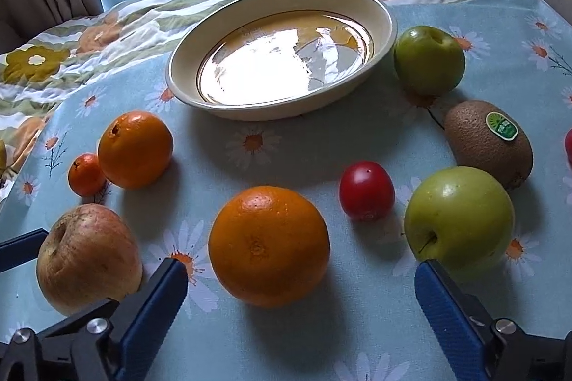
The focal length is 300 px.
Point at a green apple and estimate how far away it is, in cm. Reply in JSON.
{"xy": [459, 221], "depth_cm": 10.8}
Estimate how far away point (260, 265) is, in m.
0.121
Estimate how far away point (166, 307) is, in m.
0.090
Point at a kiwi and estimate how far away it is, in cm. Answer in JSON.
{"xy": [488, 143], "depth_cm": 13.8}
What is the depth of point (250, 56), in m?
0.261
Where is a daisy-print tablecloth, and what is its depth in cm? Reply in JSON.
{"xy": [249, 375], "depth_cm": 13.0}
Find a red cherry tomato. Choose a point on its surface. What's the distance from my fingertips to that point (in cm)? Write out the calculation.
Where the fingertips would meet: pixel (301, 264), depth ≈ 12.9 cm
Red cherry tomato: pixel (367, 190), depth ≈ 15.0 cm
Forward = object depth - fingertip depth = 15.0 - 12.9 = 2.1 cm
Right of the fingertips ≈ 3.3 cm
Down from the fingertips ≈ -3.2 cm
Distance = √(forward² + right² + down²) = √(2.1² + 3.3² + (-3.2)²) = 5.1 cm
